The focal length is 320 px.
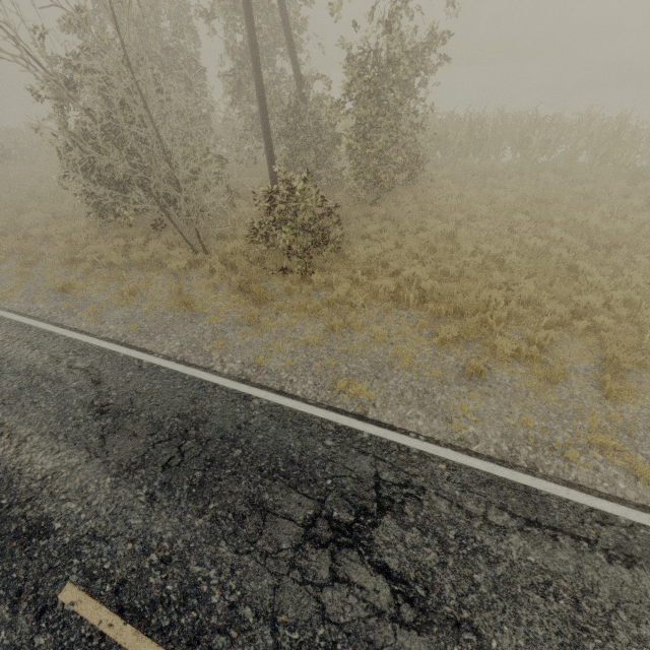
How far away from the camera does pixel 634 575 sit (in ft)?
13.0

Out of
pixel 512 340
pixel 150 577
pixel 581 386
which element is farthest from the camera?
pixel 512 340

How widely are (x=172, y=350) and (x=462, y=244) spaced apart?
329 inches

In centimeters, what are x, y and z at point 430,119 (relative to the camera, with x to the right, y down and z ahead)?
(500, -979, 1547)

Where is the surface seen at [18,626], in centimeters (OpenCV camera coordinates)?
(-386, 379, 409)

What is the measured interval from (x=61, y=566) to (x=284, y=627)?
3260 mm

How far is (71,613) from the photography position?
4.13 meters

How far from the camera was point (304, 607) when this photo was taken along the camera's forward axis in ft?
13.1

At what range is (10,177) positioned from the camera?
18.9m

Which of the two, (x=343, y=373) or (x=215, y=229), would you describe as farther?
(x=215, y=229)

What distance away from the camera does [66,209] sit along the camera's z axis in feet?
46.1

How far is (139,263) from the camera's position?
34.8 feet

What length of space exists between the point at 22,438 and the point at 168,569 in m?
4.08

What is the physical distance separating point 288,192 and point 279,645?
8322mm

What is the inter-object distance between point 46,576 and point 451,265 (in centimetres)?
986

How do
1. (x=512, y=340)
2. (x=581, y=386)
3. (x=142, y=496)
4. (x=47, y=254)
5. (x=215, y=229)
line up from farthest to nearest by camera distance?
1. (x=47, y=254)
2. (x=215, y=229)
3. (x=512, y=340)
4. (x=581, y=386)
5. (x=142, y=496)

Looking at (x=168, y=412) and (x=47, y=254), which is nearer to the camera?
(x=168, y=412)

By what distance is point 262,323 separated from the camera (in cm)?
798

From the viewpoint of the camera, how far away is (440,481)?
495 cm

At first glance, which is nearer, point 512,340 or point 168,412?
point 168,412

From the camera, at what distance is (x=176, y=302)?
352 inches

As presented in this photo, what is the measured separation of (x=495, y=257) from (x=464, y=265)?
2.88 ft

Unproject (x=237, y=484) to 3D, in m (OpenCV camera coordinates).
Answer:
(-1.39, 2.52, 5.13)
